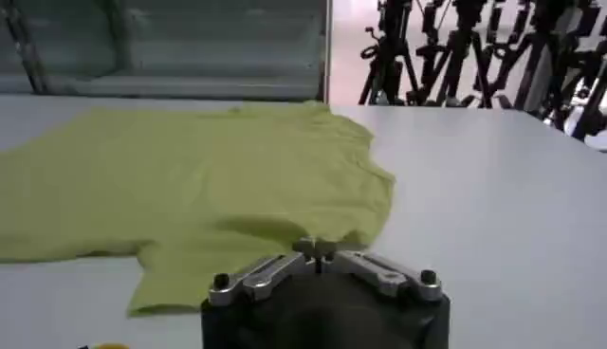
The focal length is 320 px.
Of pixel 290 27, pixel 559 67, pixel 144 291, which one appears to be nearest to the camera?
pixel 144 291

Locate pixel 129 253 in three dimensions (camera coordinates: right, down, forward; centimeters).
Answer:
(-14.7, 6.0, 25.8)

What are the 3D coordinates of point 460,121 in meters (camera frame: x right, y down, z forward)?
(0.275, -0.105, 0.562)

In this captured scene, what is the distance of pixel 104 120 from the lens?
55.0 cm

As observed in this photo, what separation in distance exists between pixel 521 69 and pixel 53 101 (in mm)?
1603

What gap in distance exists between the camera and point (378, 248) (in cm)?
25.9

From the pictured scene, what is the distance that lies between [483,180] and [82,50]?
1.440 metres

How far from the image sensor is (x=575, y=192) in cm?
34.2

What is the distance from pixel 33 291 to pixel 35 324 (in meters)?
0.034

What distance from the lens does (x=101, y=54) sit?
1286mm

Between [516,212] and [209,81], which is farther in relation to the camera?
[209,81]

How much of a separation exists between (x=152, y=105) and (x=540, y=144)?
704 millimetres

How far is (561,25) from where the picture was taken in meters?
1.082

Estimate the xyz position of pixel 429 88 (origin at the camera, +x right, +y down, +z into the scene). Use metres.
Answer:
(0.455, -0.343, 1.168)

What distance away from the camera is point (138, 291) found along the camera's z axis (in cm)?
21.5

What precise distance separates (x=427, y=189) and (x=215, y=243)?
229 mm

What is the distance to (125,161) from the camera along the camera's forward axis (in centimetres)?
40.5

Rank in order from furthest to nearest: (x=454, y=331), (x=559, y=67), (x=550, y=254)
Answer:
(x=559, y=67) > (x=550, y=254) > (x=454, y=331)

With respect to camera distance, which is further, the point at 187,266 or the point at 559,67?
the point at 559,67

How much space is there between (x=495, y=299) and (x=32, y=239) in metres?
0.370

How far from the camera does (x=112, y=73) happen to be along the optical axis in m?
1.321

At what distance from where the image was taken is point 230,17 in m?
1.321

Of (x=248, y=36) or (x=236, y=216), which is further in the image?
(x=248, y=36)
